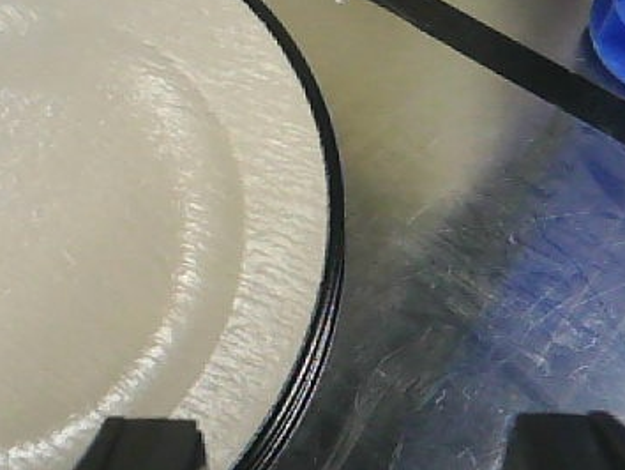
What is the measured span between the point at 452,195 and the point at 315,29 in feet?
0.31

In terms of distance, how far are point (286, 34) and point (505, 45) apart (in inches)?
4.74

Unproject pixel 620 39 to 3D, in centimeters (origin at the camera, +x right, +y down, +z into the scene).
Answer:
(11.7, -7.4, 33.0)

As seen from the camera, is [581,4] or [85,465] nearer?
[85,465]

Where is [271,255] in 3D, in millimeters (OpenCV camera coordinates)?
(-12, 6, 258)

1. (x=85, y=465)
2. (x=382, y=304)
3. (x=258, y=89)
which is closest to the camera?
(x=85, y=465)

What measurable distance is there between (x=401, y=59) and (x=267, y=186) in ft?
0.39

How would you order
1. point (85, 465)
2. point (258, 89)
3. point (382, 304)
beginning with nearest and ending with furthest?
point (85, 465) → point (258, 89) → point (382, 304)

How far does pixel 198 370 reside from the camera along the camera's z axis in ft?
0.85

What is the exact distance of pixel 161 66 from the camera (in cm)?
28.7

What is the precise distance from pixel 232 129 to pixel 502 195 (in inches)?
4.41

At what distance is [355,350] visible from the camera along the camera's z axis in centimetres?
30.8

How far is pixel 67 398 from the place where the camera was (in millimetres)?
267

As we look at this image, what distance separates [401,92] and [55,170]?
137 mm

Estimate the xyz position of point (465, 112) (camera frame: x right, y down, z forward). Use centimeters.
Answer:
(6.0, -4.8, 34.3)

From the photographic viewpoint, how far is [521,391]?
0.981 feet

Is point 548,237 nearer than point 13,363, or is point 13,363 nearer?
point 13,363

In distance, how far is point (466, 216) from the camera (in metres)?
0.33

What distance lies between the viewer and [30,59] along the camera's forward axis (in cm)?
30.4

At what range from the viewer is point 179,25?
0.28 m

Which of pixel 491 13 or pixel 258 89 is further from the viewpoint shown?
pixel 491 13

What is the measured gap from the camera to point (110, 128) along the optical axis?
29.8 cm

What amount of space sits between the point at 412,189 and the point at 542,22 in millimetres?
93
